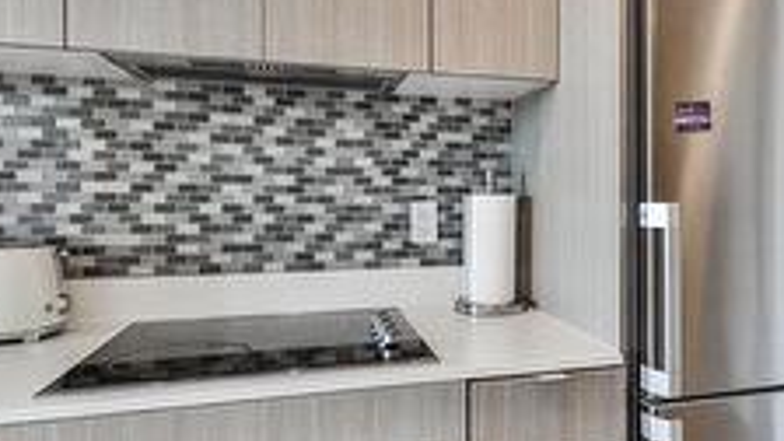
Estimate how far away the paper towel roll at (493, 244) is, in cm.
161.7
